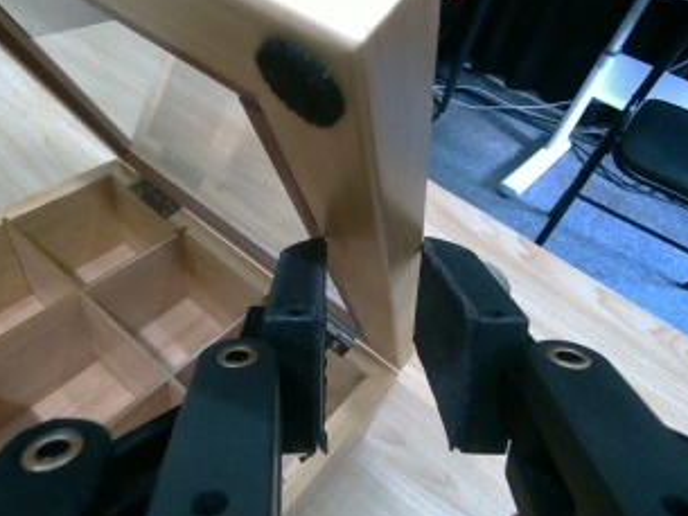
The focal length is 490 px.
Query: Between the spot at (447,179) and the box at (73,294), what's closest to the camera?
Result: The box at (73,294)
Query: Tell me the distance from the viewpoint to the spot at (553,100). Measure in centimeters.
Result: Approximately 205.1 cm
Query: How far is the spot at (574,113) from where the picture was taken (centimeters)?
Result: Approximately 166.0 cm
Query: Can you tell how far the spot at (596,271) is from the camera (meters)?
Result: Approximately 1.416 m
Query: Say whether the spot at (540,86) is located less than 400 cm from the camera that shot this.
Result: Yes
